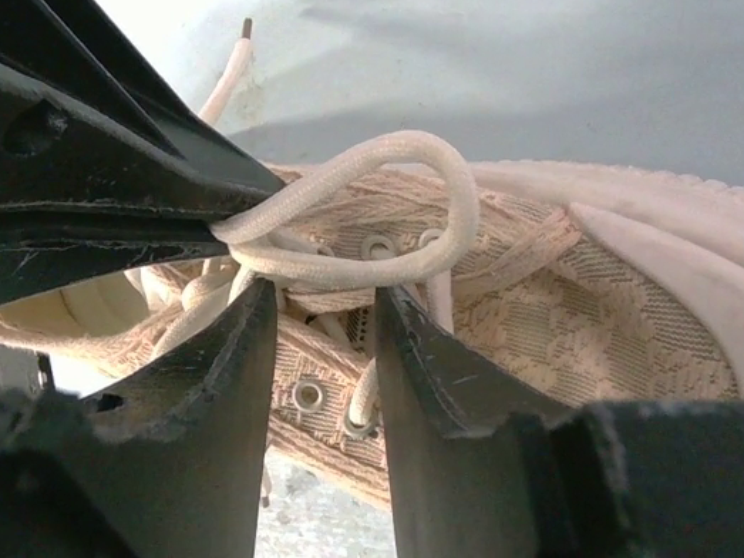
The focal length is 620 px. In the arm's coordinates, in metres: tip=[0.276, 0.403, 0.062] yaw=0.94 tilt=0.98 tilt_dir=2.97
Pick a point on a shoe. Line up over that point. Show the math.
Shoe: pixel (638, 283)
Where the gripper would land: (323, 290)
Error right in the image: about 0.066 m
Error up in the image: about 0.003 m
Image right, in the arm's axes = (cos(yaw), sin(yaw)) = (cos(0.94), sin(0.94)) = (0.590, 0.808)
Image up, in the arm's axes = (-sin(yaw), cos(yaw)) = (-0.808, 0.590)
Move = error right * image right + error up * image up = 0.066 * (0.590, 0.808) + 0.003 * (-0.808, 0.590) = (0.037, 0.055) m
Goal = tip + move = (0.276, 0.403) + (0.037, 0.055) = (0.313, 0.458) m
Length of the move = sqrt(0.037^2 + 0.055^2) = 0.066 m
Lined up already (within 0.02 m)? 0.066 >= 0.02, so no
